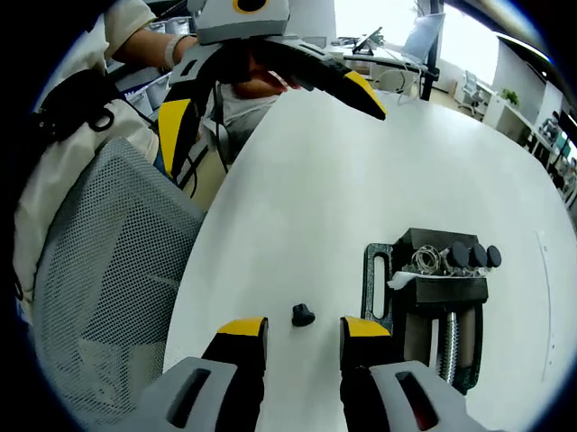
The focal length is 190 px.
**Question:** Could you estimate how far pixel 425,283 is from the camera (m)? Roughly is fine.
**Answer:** 0.11 meters

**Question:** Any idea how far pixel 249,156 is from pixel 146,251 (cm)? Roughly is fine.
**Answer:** 20 centimeters

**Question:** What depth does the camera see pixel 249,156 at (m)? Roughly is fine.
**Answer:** 0.27 meters

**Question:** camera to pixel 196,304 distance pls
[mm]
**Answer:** 159 millimeters

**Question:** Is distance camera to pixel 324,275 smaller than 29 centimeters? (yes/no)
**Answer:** yes

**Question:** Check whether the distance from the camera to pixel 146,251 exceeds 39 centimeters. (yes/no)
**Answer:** no

